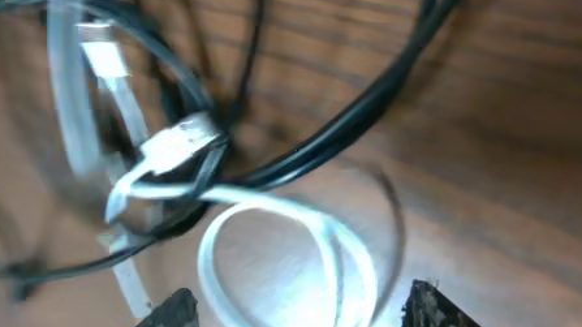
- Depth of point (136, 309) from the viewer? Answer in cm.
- about 20.0 cm
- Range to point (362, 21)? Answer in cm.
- about 15.1 cm
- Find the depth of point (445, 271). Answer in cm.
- about 14.1 cm
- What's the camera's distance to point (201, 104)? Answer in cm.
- about 17.5 cm
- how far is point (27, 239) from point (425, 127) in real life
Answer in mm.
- about 217 mm
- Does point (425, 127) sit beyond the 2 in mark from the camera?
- yep
